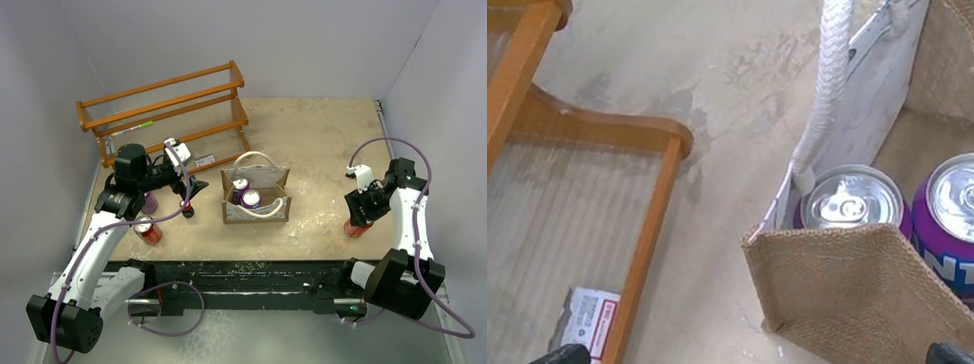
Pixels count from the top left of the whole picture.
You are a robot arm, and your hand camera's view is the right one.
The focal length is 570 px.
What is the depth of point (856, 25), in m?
0.503
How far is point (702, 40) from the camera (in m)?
0.518
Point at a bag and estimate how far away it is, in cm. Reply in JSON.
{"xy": [875, 302], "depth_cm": 32.0}
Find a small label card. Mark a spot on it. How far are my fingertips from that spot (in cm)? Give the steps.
Where the fingertips would meet: pixel (756, 357), depth: about 14.8 cm
Small label card: pixel (588, 325), depth: about 39.3 cm
Ahead = object depth - fingertip depth = 39.3 - 14.8 = 24.5 cm
Right of the fingertips: about -13.0 cm
Down from the fingertips: about 1.9 cm
Distance = sqrt(ahead^2 + right^2 + down^2) = sqrt(24.5^2 + (-13.0)^2 + 1.9^2) = 27.8 cm
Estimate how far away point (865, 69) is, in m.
0.331
